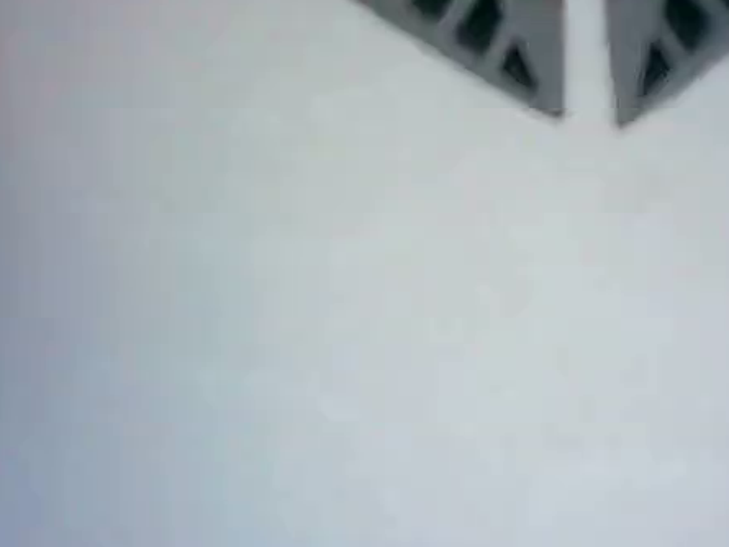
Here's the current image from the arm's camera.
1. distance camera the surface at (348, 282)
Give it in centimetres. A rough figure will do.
19
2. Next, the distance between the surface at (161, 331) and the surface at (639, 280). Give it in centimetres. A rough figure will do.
14
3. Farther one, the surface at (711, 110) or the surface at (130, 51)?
surface at (711, 110)
